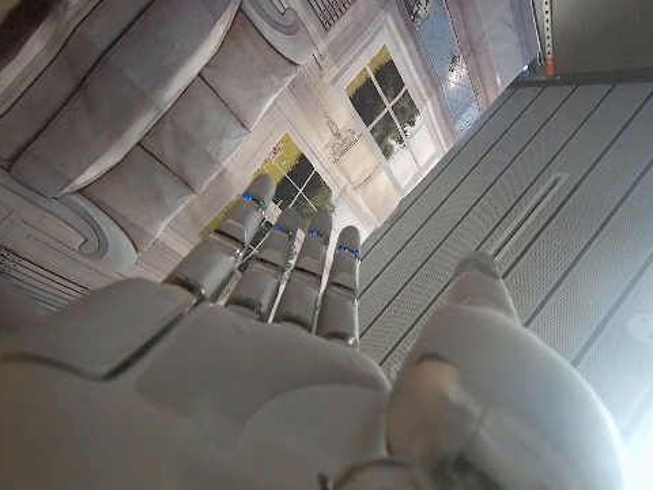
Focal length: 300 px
| distance camera to the surface at (60, 247) | 63 cm |
| depth at the surface at (52, 259) | 63 cm |
| viewer distance to the surface at (482, 78) | 102 cm |
| the surface at (608, 320) camera distance | 111 cm |
| the surface at (64, 275) depth from viewpoint | 65 cm |
